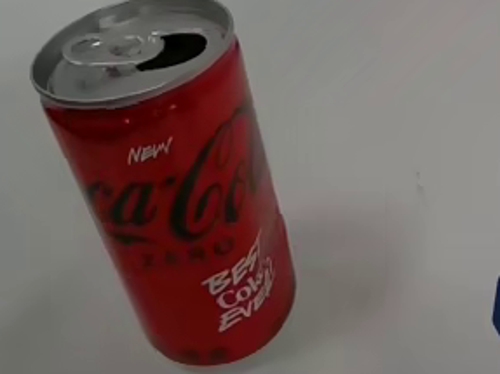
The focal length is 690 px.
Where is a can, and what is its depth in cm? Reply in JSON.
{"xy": [159, 124], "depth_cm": 15.6}
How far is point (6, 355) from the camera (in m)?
0.230
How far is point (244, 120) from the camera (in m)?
0.175
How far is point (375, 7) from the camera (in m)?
0.380
